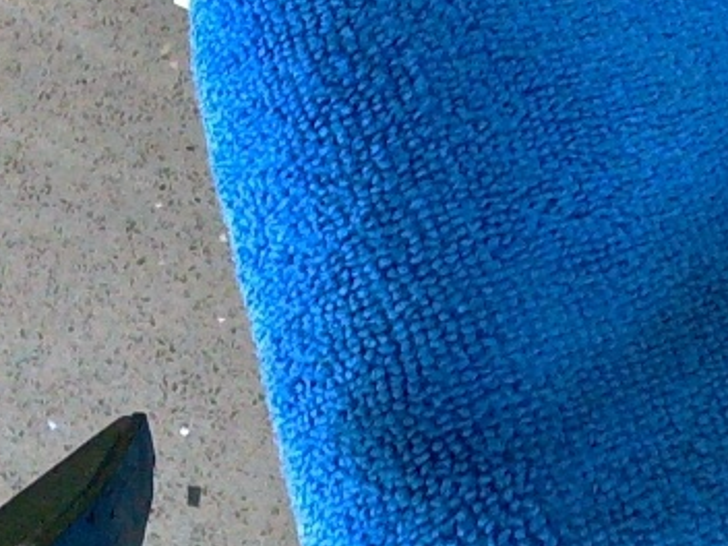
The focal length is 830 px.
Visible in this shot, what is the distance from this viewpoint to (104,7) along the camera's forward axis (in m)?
0.346

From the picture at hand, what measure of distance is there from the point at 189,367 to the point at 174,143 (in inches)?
3.43

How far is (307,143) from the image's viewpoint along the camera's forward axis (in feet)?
0.388

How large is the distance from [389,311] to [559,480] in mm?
31

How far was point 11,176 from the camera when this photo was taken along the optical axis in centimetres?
35.0

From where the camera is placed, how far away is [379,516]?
0.107 meters

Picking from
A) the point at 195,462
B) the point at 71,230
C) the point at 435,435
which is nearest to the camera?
the point at 435,435

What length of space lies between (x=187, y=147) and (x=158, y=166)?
0.046 feet

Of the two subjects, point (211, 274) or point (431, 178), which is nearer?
point (431, 178)

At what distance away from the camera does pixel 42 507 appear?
8.1 centimetres

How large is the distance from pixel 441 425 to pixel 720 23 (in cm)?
8.4

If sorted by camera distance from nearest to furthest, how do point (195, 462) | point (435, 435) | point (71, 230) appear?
point (435, 435) < point (195, 462) < point (71, 230)

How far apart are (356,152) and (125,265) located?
22.9 centimetres

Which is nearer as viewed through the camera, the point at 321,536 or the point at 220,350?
the point at 321,536

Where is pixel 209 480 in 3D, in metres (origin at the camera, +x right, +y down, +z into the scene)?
(-0.056, 0.075, 0.301)

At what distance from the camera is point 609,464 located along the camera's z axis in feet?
0.356

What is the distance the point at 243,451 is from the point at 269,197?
196mm

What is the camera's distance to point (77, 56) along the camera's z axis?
0.347 m

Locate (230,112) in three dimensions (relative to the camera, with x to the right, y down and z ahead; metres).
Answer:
(-0.020, -0.024, 0.125)

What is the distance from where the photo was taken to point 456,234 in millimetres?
113

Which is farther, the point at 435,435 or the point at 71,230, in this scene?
the point at 71,230

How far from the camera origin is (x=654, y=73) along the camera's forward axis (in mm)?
128

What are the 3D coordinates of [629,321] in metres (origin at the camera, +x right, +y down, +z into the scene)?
(0.038, 0.007, 0.115)
